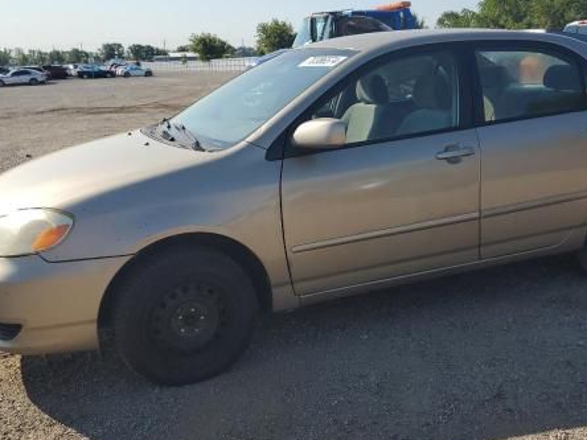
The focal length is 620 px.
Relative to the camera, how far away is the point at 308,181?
124 inches

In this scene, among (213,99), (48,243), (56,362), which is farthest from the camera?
(213,99)

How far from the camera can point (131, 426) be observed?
9.45 ft

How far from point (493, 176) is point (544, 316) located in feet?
3.03

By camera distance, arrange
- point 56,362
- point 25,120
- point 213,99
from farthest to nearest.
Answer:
1. point 25,120
2. point 213,99
3. point 56,362

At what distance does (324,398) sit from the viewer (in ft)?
9.81

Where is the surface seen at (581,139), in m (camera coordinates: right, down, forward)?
(1.76, -0.50, 3.73)

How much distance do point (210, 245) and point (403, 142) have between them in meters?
1.19

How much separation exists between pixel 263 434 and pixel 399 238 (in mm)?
1281

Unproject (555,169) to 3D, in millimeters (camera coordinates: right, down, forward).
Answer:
(1585, -304, 3674)

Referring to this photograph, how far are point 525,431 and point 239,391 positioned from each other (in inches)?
53.1

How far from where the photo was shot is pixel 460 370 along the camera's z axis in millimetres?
3148

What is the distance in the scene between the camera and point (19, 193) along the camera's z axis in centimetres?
318

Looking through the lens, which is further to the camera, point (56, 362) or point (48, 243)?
point (56, 362)

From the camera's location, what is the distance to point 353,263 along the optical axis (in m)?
3.35

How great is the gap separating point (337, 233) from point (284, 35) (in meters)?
65.2

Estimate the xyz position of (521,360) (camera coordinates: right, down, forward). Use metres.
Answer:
(1.20, 0.74, 3.21)

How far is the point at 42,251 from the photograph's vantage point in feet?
9.37

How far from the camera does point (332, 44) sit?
390 cm

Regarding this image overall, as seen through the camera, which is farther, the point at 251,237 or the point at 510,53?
the point at 510,53

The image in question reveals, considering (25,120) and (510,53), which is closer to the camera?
(510,53)

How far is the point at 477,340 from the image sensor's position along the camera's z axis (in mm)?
3446

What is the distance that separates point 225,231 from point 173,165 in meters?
0.43
